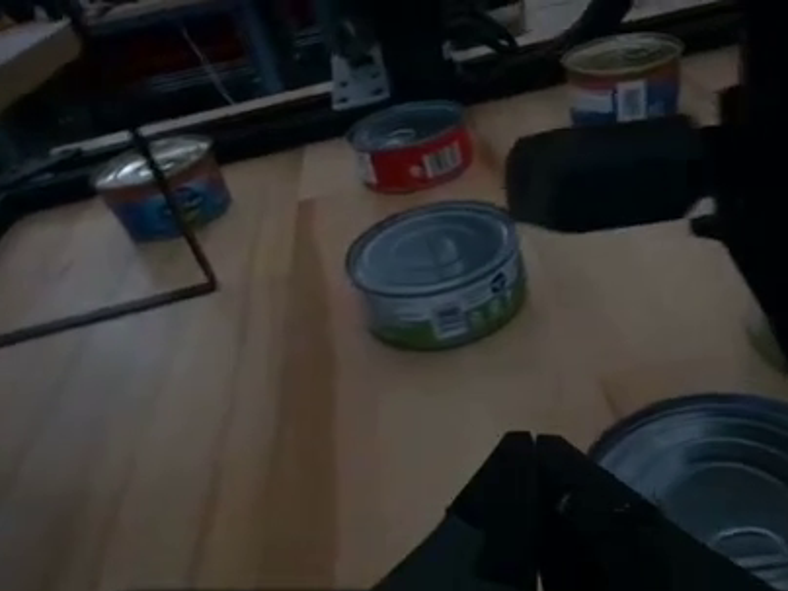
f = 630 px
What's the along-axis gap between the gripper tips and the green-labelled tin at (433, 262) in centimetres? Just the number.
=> 18.8
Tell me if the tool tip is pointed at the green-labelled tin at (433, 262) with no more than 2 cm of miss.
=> no
